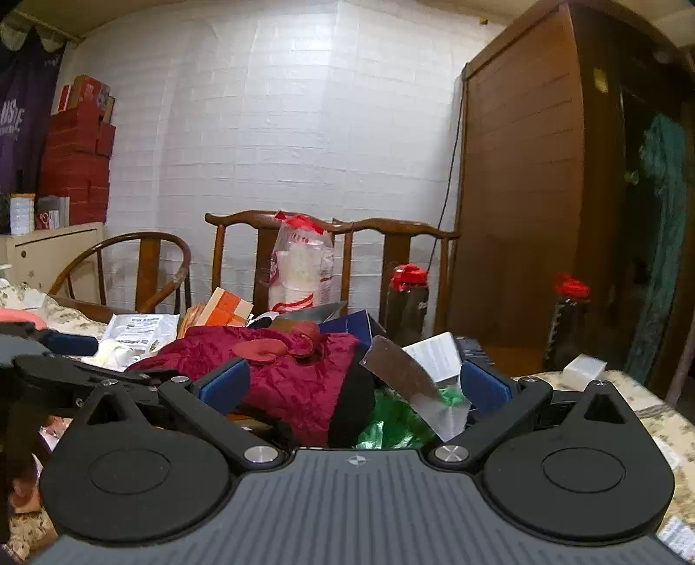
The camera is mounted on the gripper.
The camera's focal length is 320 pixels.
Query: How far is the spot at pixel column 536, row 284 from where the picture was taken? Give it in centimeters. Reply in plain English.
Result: Relative to the camera, the spot at pixel column 536, row 284 sits at a depth of 86.1 centimeters.
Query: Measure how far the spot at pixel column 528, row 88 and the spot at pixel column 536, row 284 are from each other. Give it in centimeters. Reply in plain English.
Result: Between the spot at pixel column 528, row 88 and the spot at pixel column 536, row 284, the distance is 64.8 centimeters.
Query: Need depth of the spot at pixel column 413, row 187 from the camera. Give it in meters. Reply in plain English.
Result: From the viewpoint of this photo, the spot at pixel column 413, row 187 is 1.439 meters away.
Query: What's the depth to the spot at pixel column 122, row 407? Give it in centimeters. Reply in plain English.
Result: Relative to the camera, the spot at pixel column 122, row 407 sits at a depth of 6.4 centimeters.
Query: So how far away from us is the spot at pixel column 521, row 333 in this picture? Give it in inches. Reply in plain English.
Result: The spot at pixel column 521, row 333 appears at a camera distance of 36.4 inches.
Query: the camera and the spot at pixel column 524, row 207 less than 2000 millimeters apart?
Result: Yes
